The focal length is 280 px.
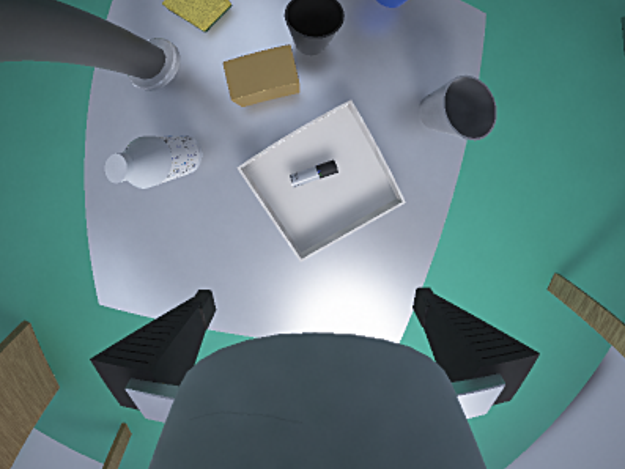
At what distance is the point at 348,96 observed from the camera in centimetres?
38.9

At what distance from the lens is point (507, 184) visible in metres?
1.281

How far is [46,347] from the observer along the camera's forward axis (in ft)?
5.020

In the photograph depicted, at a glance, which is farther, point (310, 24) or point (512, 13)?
point (512, 13)

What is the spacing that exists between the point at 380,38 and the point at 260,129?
0.788 ft

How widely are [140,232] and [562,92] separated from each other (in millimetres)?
2172

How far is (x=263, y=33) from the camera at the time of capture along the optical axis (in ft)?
1.146

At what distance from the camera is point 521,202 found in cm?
131.6

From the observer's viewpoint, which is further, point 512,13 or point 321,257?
point 512,13

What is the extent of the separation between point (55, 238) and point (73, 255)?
183 millimetres

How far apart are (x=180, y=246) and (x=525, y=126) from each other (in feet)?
5.624

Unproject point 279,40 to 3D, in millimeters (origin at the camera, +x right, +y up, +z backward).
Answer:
(-50, 298, -355)

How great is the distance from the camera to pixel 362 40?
0.358 meters

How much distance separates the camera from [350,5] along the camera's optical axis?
13.27 inches

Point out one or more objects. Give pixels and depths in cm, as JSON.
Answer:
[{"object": "bottle", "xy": [155, 161], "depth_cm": 26.9}, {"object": "cup", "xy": [314, 21], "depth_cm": 32.3}, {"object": "battery", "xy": [314, 173], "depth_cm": 40.2}, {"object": "block", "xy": [262, 76], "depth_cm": 30.9}, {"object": "sponge", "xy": [197, 3], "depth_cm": 29.9}, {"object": "tray", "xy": [329, 195], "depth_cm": 43.4}]

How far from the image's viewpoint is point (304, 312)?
1.654 feet

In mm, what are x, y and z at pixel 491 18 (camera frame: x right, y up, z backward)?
(947, 1207, -973)

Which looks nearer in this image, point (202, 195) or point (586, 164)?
point (202, 195)
